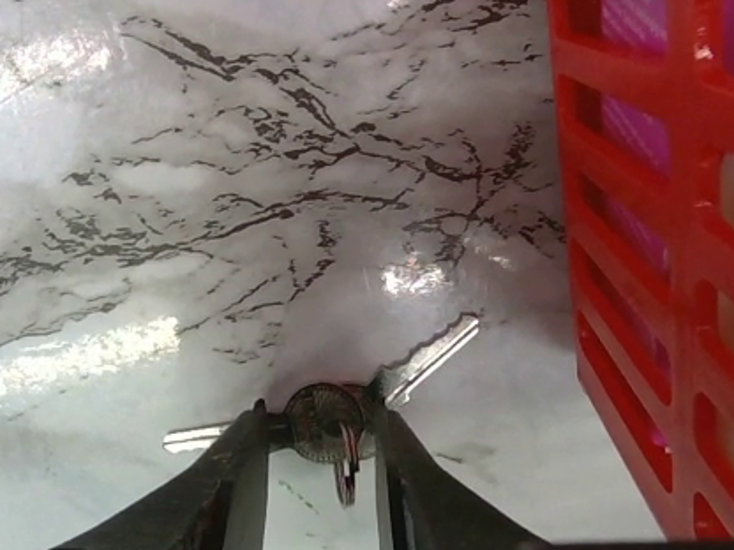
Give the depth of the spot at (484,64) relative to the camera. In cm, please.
~13.5 cm.
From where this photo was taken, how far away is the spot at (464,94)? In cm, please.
~13.6 cm.
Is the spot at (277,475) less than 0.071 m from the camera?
No.
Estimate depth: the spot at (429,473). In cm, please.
~10.4 cm.
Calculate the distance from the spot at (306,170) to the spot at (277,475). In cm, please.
~7.1 cm.
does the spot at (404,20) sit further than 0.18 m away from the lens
No.
